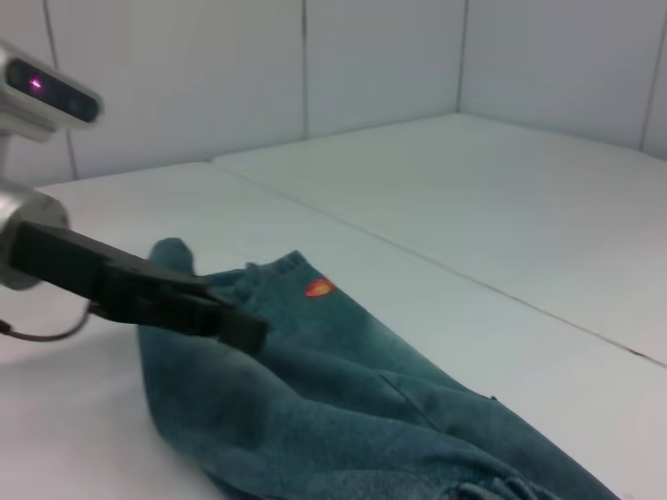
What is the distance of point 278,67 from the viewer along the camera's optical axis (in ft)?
3.226

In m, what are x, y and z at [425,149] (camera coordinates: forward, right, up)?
(1.048, 0.142, 0.170)

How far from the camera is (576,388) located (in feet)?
1.484

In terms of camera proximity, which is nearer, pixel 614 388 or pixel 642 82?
pixel 614 388

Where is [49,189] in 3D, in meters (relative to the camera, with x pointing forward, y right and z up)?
(0.836, -0.381, 0.082)

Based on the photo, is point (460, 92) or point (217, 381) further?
point (460, 92)

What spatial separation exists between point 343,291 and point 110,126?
1.536 feet

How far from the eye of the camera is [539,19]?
108.6 centimetres

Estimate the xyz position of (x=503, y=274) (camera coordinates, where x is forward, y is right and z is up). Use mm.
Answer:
(621, 161, -22)

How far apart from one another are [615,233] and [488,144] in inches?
15.76

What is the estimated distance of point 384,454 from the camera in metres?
0.354

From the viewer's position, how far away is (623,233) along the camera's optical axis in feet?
2.358

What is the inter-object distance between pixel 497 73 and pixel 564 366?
2.688 ft

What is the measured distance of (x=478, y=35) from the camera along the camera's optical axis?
3.868 ft

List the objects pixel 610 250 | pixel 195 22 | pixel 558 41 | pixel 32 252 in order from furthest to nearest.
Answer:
pixel 558 41 > pixel 195 22 > pixel 610 250 > pixel 32 252

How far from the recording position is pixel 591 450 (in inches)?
15.52

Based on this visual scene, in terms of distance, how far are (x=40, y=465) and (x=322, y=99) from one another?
2.590 ft

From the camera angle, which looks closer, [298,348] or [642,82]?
[298,348]

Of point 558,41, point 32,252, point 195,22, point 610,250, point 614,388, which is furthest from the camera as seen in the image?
point 558,41

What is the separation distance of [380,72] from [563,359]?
29.43 inches

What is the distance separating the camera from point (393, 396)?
403 mm

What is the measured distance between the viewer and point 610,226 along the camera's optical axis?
0.739 meters

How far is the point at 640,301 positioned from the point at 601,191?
1.070 ft
